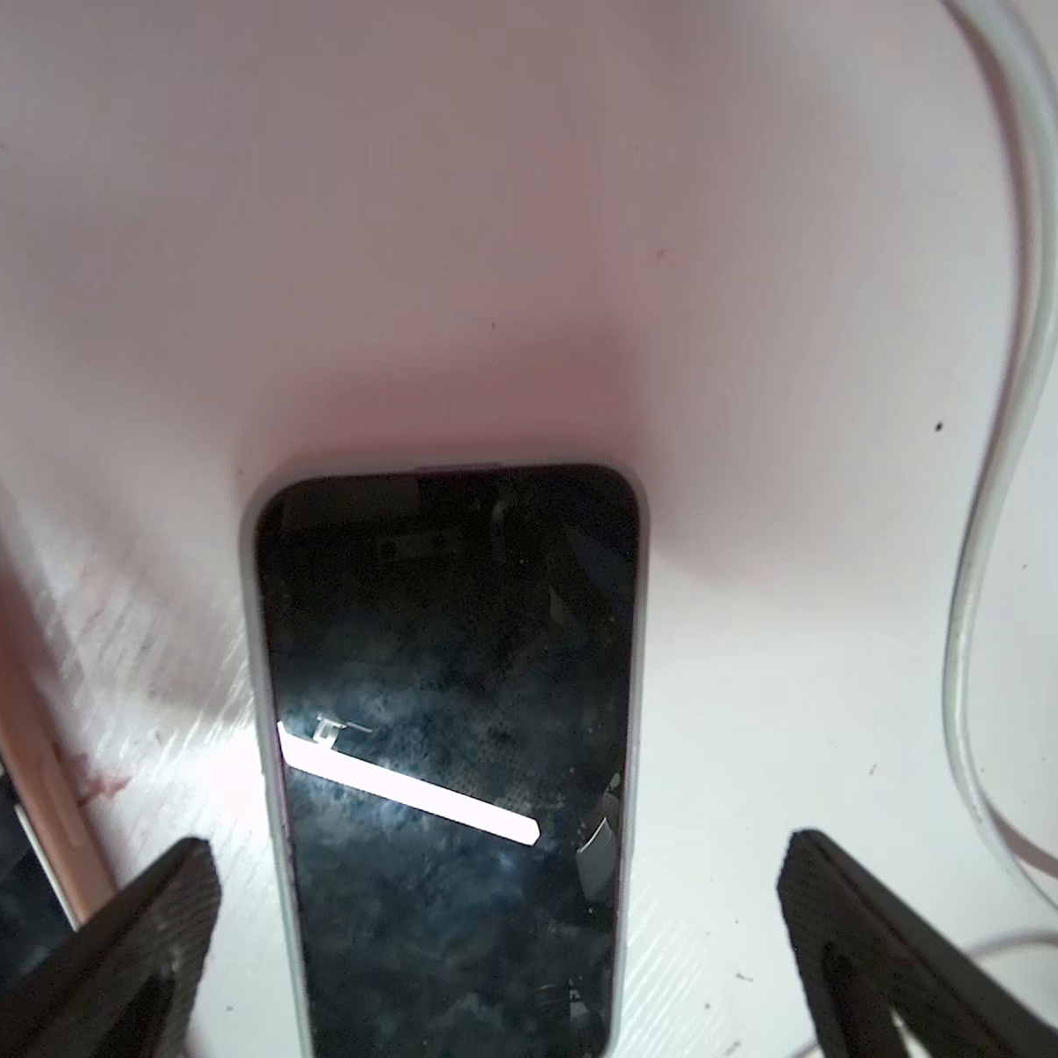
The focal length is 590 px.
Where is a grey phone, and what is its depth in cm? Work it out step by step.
Position in the image: (447, 688)
Edge pixels: (261, 760), (637, 760)
Size in the image = 637 - 261 = 376 px
Real size ≈ 7.6 cm
Depth = focal length * real size / size in the image = 590 * 7.6 / 376 = 11.9 cm
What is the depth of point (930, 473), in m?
0.141
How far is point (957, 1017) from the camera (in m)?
0.061
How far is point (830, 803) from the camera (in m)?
0.159
